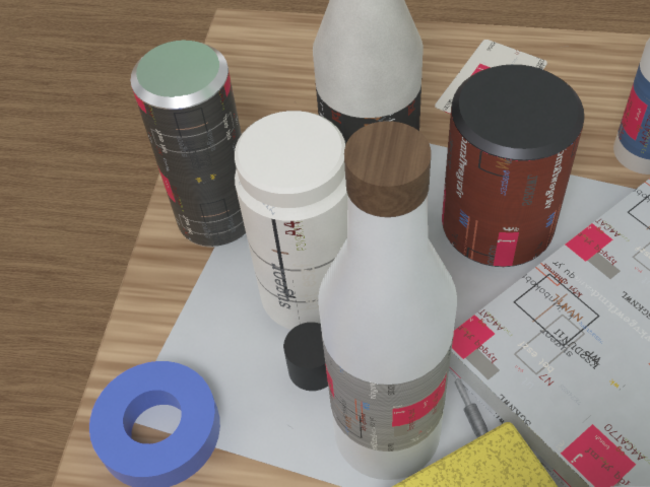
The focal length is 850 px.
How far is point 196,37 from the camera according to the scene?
1.91 m

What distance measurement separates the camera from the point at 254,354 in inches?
20.12

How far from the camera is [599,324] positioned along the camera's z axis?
1.578ft

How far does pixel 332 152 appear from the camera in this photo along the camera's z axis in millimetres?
420

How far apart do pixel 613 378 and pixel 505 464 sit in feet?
0.27

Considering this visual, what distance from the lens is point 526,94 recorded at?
472 mm

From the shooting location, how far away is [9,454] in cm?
135.0

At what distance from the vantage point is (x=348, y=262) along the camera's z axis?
0.33 m

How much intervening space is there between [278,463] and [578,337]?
0.598 feet

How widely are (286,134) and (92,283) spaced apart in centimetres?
117.6

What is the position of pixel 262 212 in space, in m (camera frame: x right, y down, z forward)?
(-0.031, -0.015, 0.425)

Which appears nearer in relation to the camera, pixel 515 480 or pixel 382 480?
pixel 515 480

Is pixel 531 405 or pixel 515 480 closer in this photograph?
pixel 515 480

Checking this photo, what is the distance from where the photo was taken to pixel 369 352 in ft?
1.15

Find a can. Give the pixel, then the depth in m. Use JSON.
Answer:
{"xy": [193, 136], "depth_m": 0.472}

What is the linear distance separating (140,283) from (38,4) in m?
1.66

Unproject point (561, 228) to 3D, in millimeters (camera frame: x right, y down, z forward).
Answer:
(155, -10, 552)
